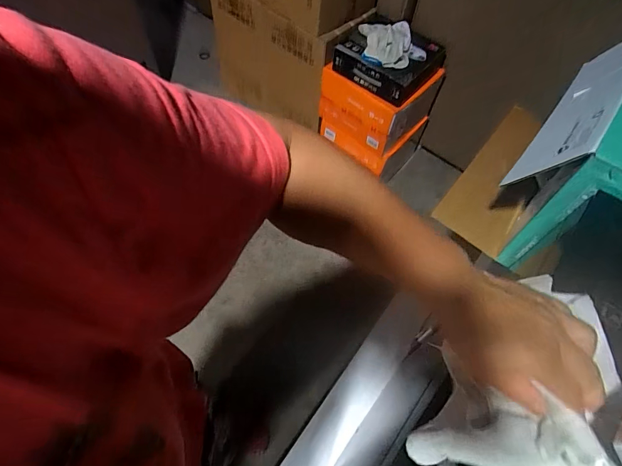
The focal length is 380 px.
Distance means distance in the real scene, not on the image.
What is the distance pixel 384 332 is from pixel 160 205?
119.1 cm

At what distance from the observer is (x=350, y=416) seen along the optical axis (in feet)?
3.757

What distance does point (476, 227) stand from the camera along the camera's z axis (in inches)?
29.04

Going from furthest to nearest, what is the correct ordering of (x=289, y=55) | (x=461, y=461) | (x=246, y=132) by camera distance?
(x=289, y=55) > (x=461, y=461) > (x=246, y=132)

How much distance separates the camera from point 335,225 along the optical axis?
0.305m

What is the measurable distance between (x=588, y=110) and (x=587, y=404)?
1.528 ft

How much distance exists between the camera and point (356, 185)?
0.294 meters

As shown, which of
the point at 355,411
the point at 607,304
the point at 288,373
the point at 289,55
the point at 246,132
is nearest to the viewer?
the point at 246,132

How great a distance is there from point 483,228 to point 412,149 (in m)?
1.333

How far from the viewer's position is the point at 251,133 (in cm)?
25.5

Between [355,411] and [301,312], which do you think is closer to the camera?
[355,411]

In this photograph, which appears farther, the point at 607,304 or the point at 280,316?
the point at 280,316

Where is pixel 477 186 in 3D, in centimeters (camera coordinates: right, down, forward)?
(33.1, -9.3, 76.1)

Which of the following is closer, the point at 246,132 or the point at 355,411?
the point at 246,132

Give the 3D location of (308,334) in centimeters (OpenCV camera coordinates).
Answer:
(-1.0, 35.0, 132.0)

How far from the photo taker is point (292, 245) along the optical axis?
1414 mm

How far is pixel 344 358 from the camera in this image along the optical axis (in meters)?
1.263

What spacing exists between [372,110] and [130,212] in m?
1.384

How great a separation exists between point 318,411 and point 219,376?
354 mm

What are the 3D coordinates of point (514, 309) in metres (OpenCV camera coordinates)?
(0.154, 0.058, 0.289)

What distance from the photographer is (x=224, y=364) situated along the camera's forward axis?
1310 millimetres

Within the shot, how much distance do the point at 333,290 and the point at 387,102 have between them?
710 millimetres

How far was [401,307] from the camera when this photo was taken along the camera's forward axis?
131.5cm
